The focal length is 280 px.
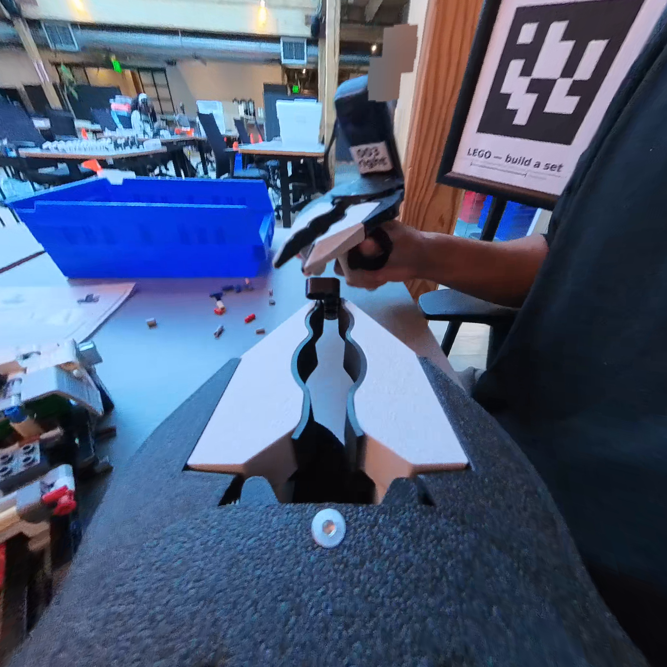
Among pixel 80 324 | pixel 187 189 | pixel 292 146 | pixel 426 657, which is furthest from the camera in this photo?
pixel 292 146

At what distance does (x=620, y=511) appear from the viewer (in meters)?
0.179

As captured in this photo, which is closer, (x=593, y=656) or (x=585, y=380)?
(x=593, y=656)

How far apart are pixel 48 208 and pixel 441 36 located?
751 millimetres

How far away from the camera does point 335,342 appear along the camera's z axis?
0.302m

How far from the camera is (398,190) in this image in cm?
26.7

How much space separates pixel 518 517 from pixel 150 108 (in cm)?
508.5

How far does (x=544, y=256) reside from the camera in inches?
13.28

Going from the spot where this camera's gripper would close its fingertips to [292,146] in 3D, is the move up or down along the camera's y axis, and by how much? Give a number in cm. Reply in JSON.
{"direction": "up", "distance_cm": 199.7}

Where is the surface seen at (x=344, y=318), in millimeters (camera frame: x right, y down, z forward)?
(5, -7, 126)

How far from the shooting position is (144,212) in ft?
1.135

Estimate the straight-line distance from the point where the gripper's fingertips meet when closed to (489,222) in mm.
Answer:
550

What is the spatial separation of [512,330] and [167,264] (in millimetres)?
453

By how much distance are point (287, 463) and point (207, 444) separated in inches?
0.79

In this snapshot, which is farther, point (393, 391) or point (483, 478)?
point (393, 391)

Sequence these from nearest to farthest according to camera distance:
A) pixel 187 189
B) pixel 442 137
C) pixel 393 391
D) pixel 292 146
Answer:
pixel 393 391
pixel 187 189
pixel 442 137
pixel 292 146

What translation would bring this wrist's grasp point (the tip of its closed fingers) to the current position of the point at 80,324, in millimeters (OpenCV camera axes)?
(-276, 5, 152)

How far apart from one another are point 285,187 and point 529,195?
261.4 centimetres

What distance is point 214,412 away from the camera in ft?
0.250

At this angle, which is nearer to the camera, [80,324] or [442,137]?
[80,324]

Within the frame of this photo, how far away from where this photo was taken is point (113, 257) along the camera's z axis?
0.382m

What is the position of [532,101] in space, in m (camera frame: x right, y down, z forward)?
(0.311, -0.363, 0.439)

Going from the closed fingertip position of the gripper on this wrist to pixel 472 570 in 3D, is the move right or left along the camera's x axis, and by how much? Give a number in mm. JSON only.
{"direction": "right", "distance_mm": 22}

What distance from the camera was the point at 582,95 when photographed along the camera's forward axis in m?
0.400

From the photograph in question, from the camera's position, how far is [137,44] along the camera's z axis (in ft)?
16.208

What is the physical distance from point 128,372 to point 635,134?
0.429 metres

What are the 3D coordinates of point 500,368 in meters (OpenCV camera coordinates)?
(0.191, 0.040, 0.321)
